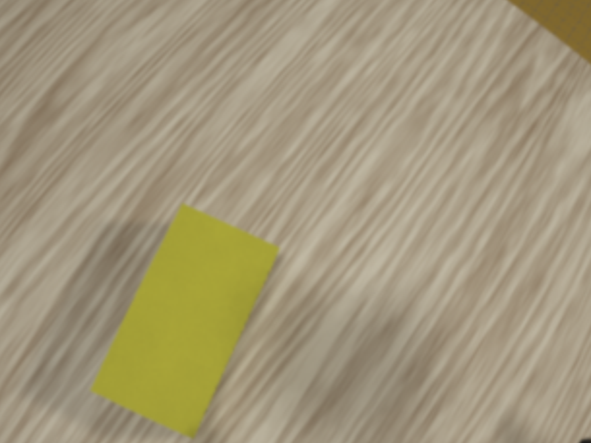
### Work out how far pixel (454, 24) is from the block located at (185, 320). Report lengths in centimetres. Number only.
17.2

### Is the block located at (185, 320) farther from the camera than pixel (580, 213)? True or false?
false

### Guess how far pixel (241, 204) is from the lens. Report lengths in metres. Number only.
0.226

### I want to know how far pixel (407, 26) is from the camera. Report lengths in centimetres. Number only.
26.1

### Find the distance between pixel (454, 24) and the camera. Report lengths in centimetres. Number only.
26.6

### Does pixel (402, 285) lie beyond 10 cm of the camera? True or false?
true

